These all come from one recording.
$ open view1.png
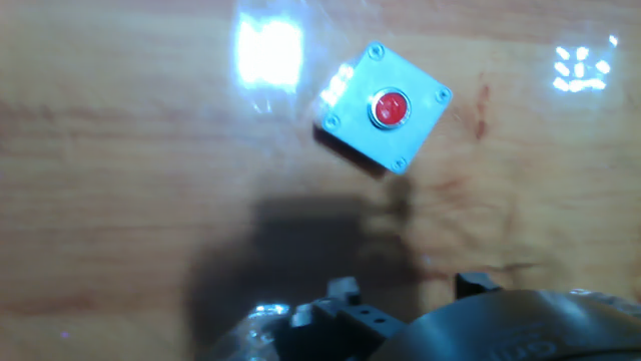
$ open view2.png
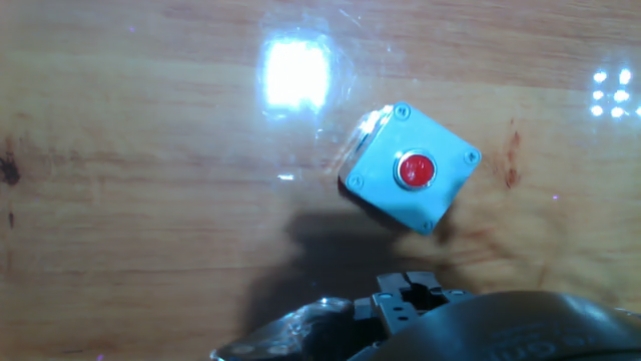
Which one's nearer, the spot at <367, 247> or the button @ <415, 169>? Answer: button @ <415, 169>
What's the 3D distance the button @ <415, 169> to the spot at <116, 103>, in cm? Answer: 26.1
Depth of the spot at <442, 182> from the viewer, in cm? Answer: 32.5
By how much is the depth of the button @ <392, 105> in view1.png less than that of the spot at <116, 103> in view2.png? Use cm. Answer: 6.9
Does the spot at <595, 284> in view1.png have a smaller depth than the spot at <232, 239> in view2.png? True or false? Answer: False
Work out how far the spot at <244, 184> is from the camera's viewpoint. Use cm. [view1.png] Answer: 41.3
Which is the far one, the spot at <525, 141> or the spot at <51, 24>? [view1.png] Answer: spot at <525, 141>
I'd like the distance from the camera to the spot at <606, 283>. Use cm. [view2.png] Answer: 42.9
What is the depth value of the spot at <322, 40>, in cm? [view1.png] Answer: 40.4
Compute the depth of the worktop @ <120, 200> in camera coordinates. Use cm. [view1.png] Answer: 40.2
